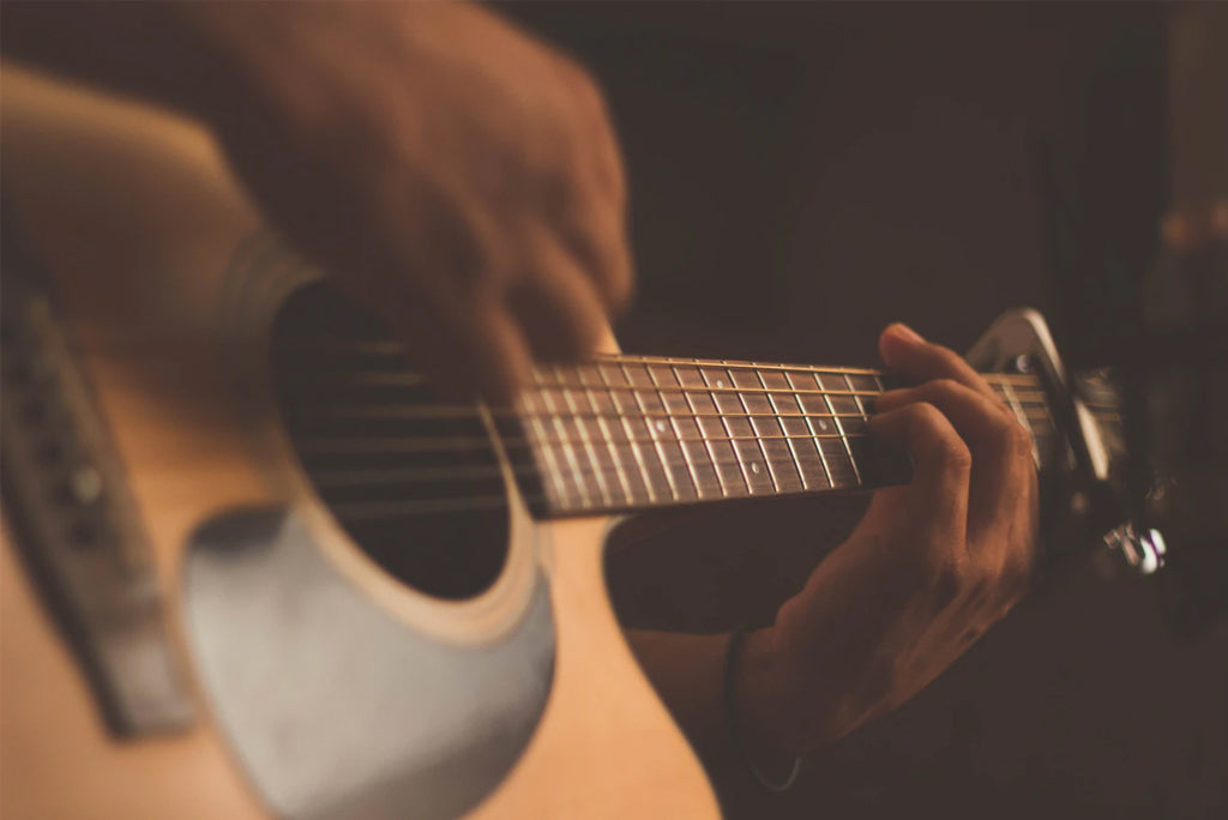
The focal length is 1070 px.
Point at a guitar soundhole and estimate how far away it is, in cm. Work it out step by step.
Pixel: (389, 447)
Opposite edges: (288, 300), (483, 586)
Size in the image = √((483 - 288)² + (586 - 300)²) = 346 px
Physical size ≈ 10.3 cm
Depth = focal length · physical size / size in the image = 1070 · 10.3 / 346 = 31.9 cm
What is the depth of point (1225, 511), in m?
0.610
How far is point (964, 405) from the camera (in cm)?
49.1
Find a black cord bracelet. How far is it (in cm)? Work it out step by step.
Pixel: (733, 718)
Opposite edges: (729, 634), (771, 790)
Size in the image = √((771 - 729)² + (790 - 634)²) = 162 px
Physical size ≈ 6.8 cm
Depth = focal length · physical size / size in the image = 1070 · 6.8 / 162 = 44.9 cm
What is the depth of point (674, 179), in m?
0.455
